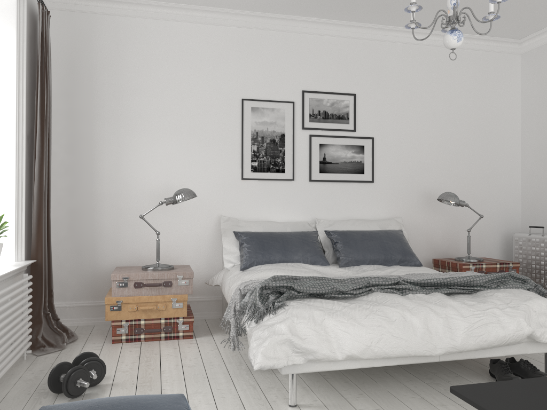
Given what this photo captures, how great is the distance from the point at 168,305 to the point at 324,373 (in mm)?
1445

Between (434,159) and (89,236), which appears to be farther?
(434,159)

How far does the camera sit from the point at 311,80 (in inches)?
194

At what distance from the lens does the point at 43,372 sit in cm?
308

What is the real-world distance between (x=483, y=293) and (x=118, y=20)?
12.8 feet

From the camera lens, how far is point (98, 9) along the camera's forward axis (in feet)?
14.4

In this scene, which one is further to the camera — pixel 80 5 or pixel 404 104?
pixel 404 104

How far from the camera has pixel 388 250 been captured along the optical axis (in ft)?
14.4

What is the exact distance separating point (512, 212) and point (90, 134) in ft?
15.3

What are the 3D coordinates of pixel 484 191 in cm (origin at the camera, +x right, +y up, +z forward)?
(241, 16, 541)

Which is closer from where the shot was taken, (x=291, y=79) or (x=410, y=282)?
(x=410, y=282)

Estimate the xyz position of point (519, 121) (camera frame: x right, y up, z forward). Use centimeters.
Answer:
(287, 97, 553)

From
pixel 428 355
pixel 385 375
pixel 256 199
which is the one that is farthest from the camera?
pixel 256 199

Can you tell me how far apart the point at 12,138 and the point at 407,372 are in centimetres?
324

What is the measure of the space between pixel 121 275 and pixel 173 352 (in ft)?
2.43

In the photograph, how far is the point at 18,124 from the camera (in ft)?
11.5

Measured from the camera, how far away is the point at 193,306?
15.1 feet

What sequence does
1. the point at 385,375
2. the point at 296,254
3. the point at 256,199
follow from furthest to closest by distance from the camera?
the point at 256,199
the point at 296,254
the point at 385,375

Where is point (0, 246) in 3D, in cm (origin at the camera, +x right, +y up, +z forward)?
(-186, -28, 322)

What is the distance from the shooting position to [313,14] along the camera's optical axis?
474 cm

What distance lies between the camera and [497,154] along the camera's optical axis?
5451mm

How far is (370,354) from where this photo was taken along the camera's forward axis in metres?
2.50

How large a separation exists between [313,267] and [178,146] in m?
1.75
